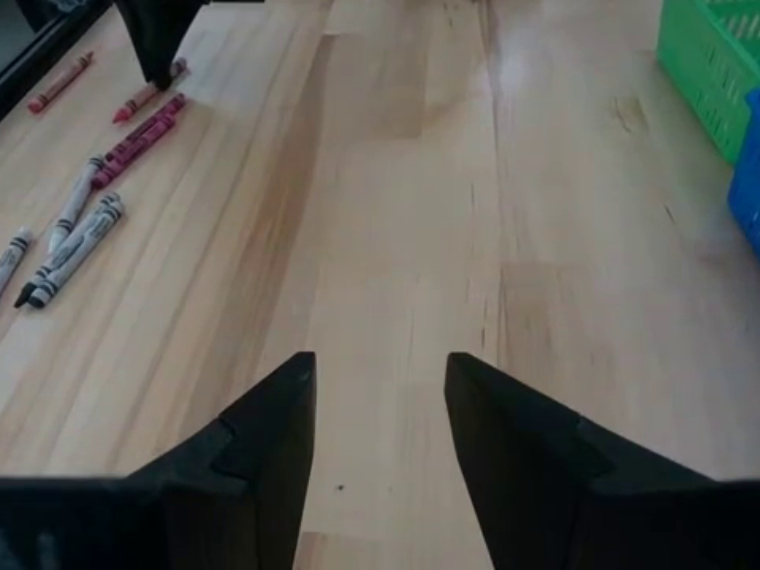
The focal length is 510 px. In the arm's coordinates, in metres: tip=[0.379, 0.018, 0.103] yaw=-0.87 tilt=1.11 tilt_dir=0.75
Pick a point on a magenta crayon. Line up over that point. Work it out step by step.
Magenta crayon: pixel (113, 168)
Spot straight below the gripper: (406, 540)
Gap right in the image ≈ -0.175 m
Gap up in the image ≈ 0.234 m
Image right, in the arm's axes = (cos(yaw), sin(yaw)) = (cos(-0.87), sin(-0.87)) = (0.645, -0.764)
Image up, in the arm's axes = (-sin(yaw), cos(yaw)) = (0.764, 0.645)
Move = gap right * image right + gap up * image up = -0.175 * (0.645, -0.764) + 0.234 * (0.764, 0.645) = (0.066, 0.285) m
Target = tip + move = (0.379, 0.018) + (0.066, 0.285) = (0.445, 0.303) m
Distance to move = sqrt(0.066^2 + 0.285^2) = 0.293 m
Lined up before the move (within 0.02 m)? 0.293 >= 0.02, so no
